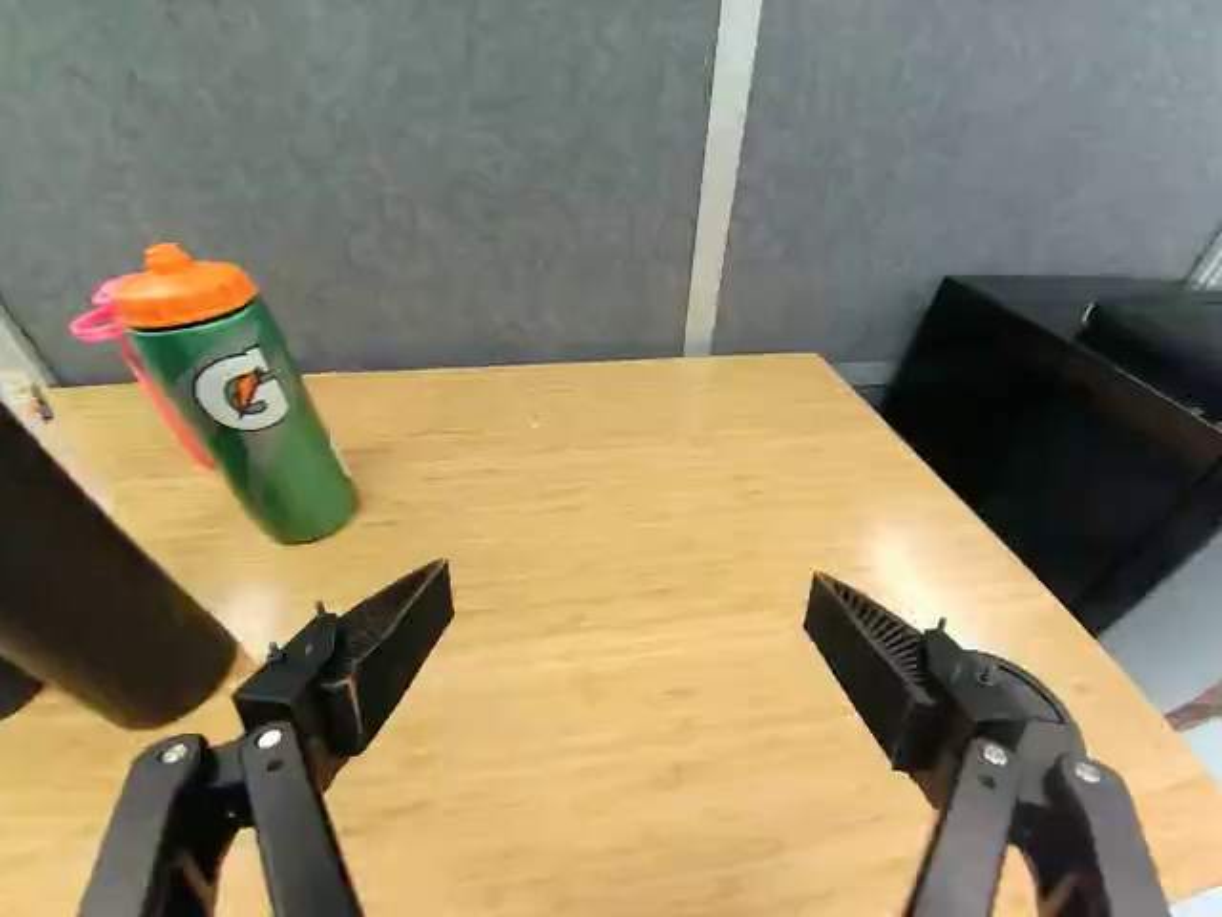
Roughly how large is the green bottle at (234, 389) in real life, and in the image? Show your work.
True size ≈ 21.9 cm
Opposite edges: (154, 244), (315, 537)
Size in the image = √((315 − 154)² + (537 − 244)²) = 334 px
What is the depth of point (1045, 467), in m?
0.522
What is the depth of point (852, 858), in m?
0.231
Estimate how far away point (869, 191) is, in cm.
56.8
